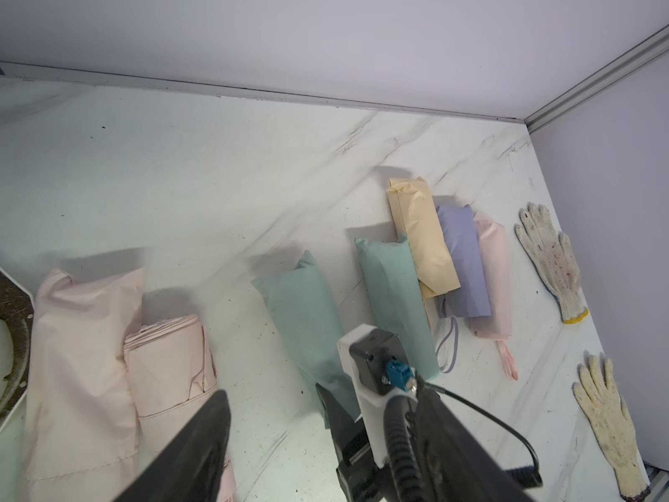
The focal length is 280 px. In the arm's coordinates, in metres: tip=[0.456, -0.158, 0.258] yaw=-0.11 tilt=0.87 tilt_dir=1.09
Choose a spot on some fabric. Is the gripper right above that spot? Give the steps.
Fabric: pixel (386, 260)
Spot straight below the gripper: (241, 367)
Error right in the image ≈ 0.162 m
Error up in the image ≈ 0.117 m
Image right, in the arm's axes = (cos(yaw), sin(yaw)) = (cos(-0.11), sin(-0.11)) = (0.994, -0.110)
Image up, in the arm's axes = (-sin(yaw), cos(yaw)) = (0.110, 0.994)
Move = error right × image right + error up × image up = 0.162 × (0.994, -0.110) + 0.117 × (0.110, 0.994) = (0.174, 0.098) m
New position = tip + move = (0.456, -0.158) + (0.174, 0.098) = (0.630, -0.060) m
Distance to move = √(0.174² + 0.098²) = 0.200 m
Lined up (within 0.02 m)? 0.200 ≥ 0.02, so no
